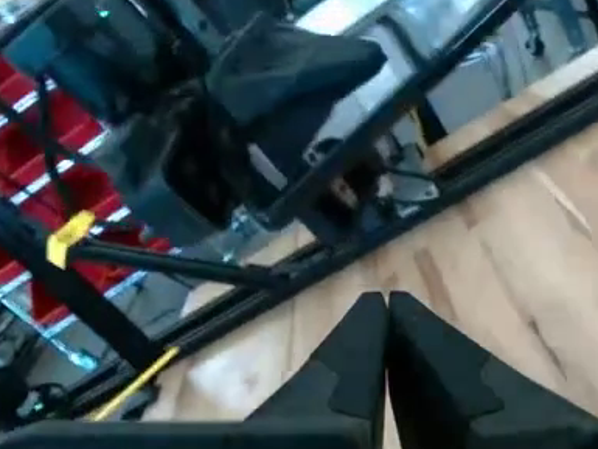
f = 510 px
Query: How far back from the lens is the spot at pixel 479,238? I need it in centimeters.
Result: 49.1 cm
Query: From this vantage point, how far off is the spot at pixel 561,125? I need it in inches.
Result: 20.9 in
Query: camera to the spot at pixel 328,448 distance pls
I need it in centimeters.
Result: 3.5 cm
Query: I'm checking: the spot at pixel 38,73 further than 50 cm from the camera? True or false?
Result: false
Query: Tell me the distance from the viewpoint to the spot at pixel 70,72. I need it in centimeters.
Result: 28.1 cm
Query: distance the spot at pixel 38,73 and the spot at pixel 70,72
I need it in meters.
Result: 0.016 m
